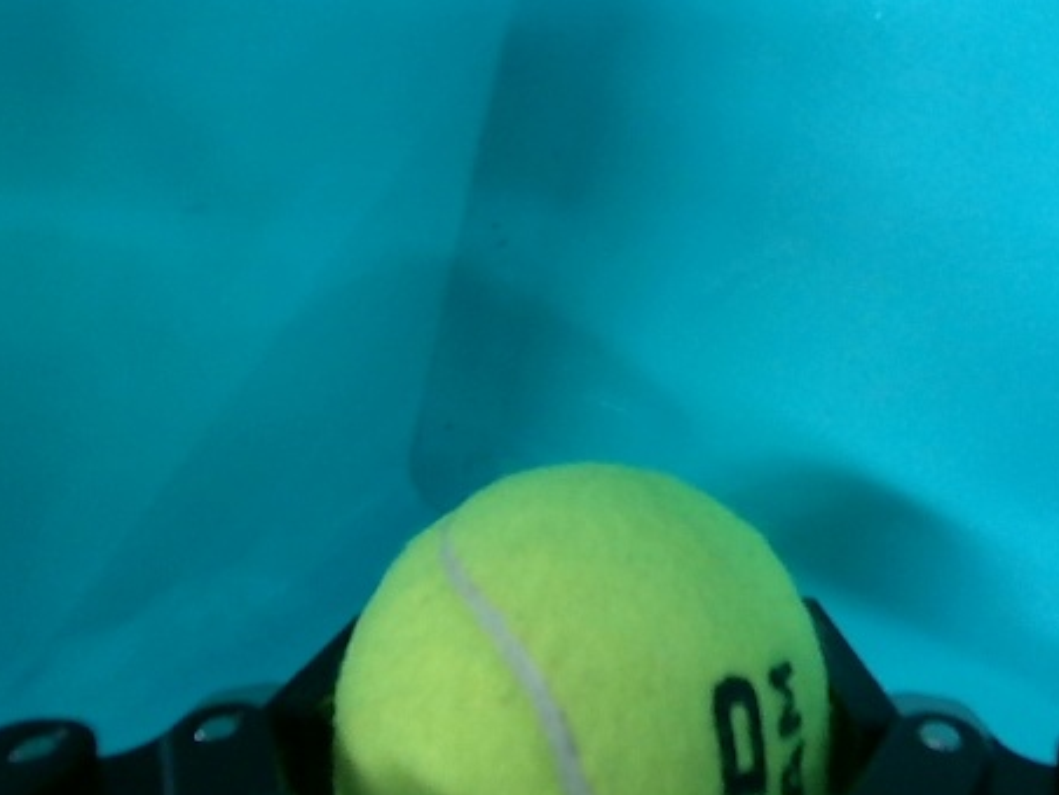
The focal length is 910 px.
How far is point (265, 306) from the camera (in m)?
0.141
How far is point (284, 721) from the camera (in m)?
0.112
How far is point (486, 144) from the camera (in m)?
0.176
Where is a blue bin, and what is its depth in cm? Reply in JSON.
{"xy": [865, 132], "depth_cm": 15.8}
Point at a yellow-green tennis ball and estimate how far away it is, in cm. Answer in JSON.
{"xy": [584, 671], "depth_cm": 9.3}
